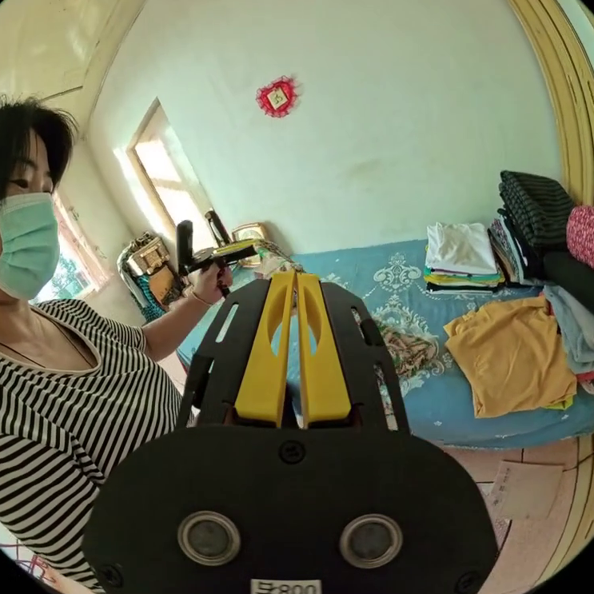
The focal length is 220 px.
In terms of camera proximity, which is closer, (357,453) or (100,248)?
(357,453)

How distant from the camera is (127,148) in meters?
1.927

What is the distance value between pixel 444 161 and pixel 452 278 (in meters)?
0.731

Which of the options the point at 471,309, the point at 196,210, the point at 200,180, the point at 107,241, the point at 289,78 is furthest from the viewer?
the point at 107,241

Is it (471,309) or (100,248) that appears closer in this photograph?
(471,309)

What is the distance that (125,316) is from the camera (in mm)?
3169

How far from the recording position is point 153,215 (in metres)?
2.598

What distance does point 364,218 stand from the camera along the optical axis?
1.495 m

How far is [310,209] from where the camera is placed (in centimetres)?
162.7

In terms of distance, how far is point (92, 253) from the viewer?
2.596 meters

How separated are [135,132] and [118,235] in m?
1.921

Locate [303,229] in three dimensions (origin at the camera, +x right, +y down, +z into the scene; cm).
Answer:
(5.3, -55.1, 177.7)

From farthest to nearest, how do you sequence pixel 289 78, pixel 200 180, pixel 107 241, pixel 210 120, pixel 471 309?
pixel 107 241
pixel 200 180
pixel 210 120
pixel 289 78
pixel 471 309

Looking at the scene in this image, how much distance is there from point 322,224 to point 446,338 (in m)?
1.222

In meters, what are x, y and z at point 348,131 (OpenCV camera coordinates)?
(0.332, -1.023, 1.134)

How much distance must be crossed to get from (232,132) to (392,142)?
3.953 feet

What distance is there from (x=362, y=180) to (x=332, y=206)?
30.1 cm

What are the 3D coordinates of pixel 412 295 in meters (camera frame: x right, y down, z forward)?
(0.591, -0.002, 1.053)

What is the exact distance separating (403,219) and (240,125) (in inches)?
54.92

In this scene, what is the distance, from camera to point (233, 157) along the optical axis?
157.6cm

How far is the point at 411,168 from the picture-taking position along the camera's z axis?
44.41 inches

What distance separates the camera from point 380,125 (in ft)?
3.387
